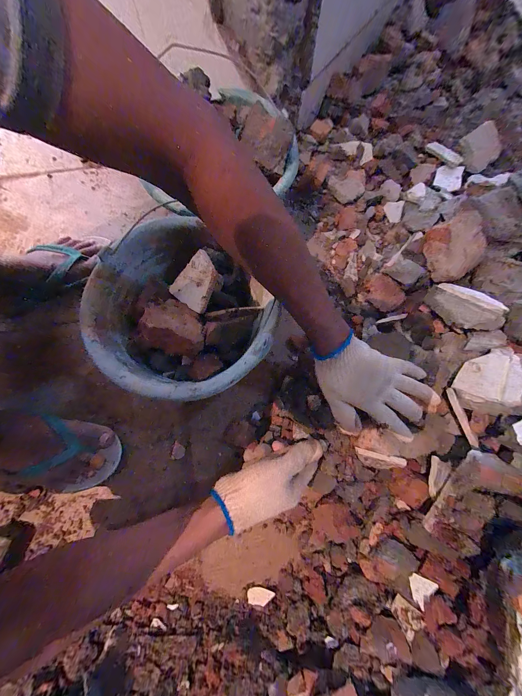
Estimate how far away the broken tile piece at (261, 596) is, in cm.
37.7
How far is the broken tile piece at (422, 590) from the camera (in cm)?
31.3
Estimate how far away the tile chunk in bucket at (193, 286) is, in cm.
38.7
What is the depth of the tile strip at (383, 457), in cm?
37.8
